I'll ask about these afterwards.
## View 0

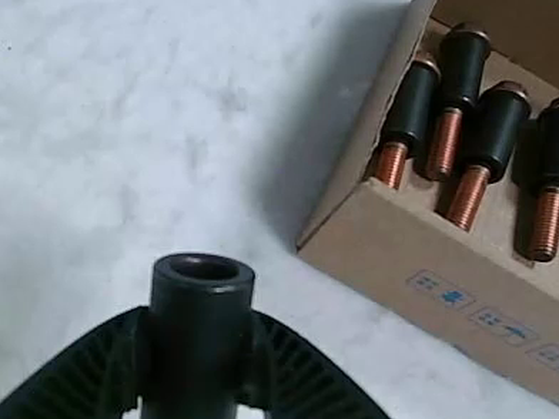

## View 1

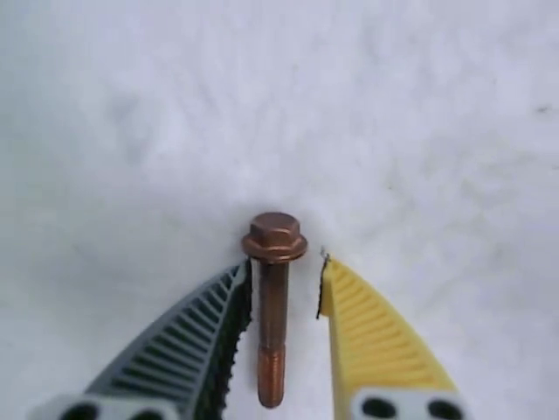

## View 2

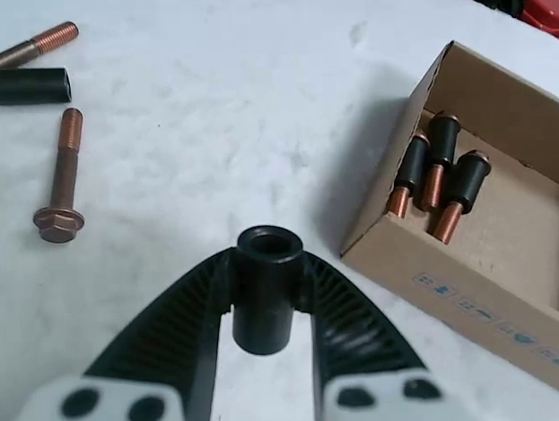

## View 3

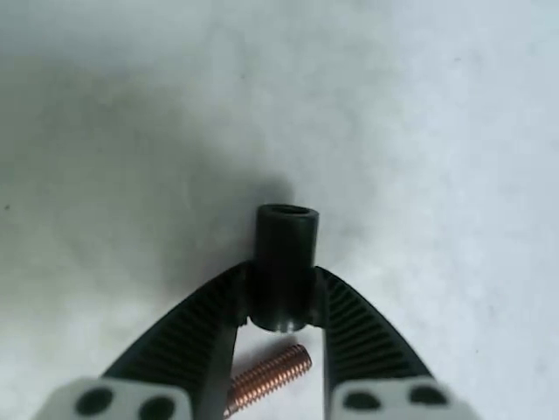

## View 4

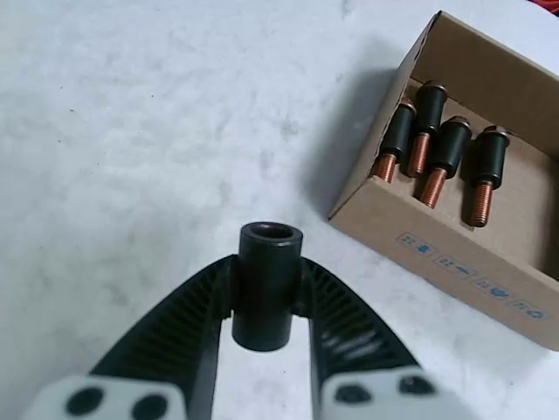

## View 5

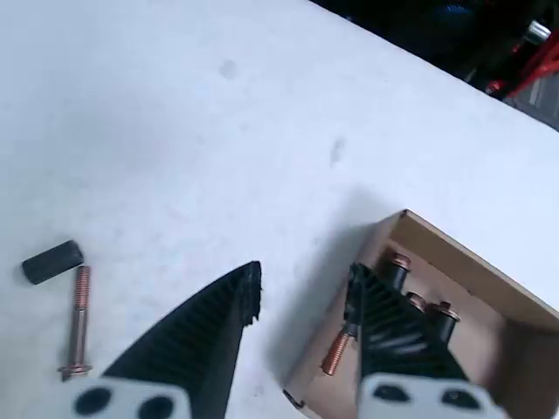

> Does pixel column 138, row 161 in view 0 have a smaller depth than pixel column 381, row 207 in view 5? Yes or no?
Yes.
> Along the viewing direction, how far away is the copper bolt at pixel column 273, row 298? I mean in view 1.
4.6 inches.
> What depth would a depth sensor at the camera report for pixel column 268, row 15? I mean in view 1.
4.1 inches.
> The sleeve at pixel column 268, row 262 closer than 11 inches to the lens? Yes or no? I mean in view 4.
Yes.
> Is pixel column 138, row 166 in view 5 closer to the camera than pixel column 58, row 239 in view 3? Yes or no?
No.
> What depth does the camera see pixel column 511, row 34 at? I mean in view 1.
4.1 inches.
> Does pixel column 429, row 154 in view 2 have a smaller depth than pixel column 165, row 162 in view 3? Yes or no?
No.
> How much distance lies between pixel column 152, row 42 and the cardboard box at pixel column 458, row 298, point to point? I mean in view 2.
9.6 inches.
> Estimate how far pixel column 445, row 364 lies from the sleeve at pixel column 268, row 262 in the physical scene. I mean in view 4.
5.4 inches.
